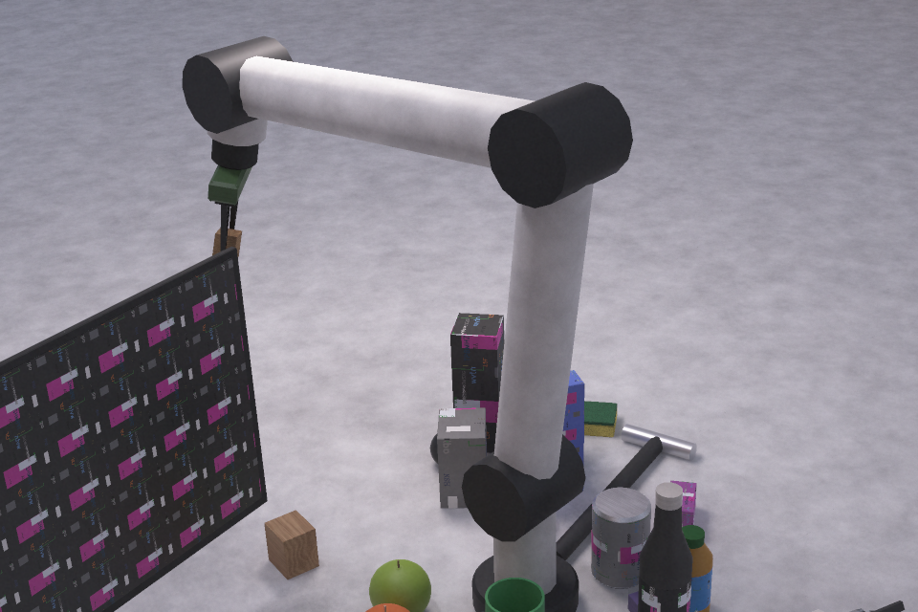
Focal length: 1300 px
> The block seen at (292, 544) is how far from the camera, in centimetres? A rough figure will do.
167
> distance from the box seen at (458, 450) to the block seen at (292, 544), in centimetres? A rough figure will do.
26
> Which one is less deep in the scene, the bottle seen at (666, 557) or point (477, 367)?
bottle seen at (666, 557)
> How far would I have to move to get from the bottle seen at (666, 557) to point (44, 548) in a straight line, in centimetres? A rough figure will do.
67
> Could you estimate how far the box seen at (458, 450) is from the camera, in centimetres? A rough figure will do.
178
